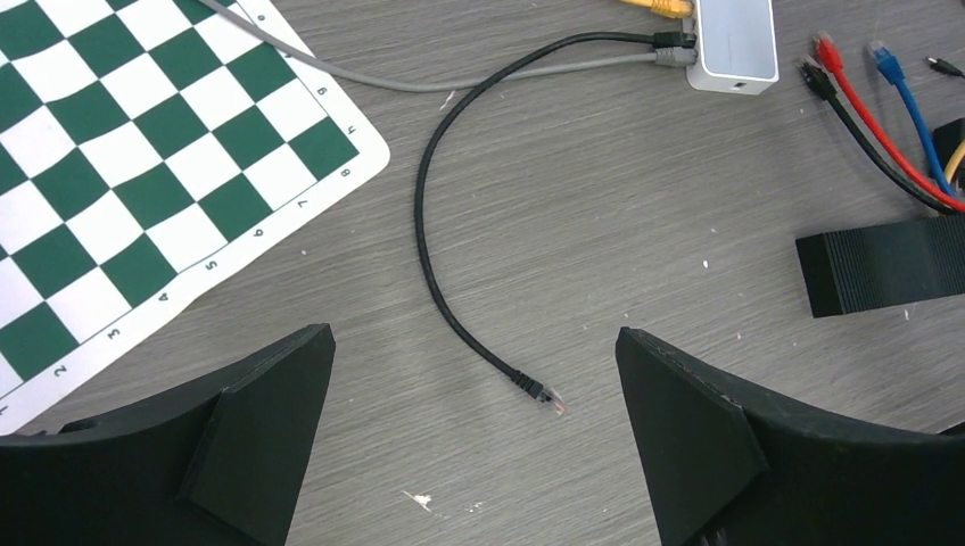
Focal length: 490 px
Determine if the switch at (736, 46) is positioned left of the end effector. Yes or no? No
How far does the hand need to go straight ahead to be even with the black plug at (674, 39)? Answer in inches. Roughly is fine. 13 in
How far should I advance the hand so its fingertips are level with the switch at (736, 46)? Answer in inches. Roughly is fine. 13 in
Align with the black plug at (674, 39): left or right? Right
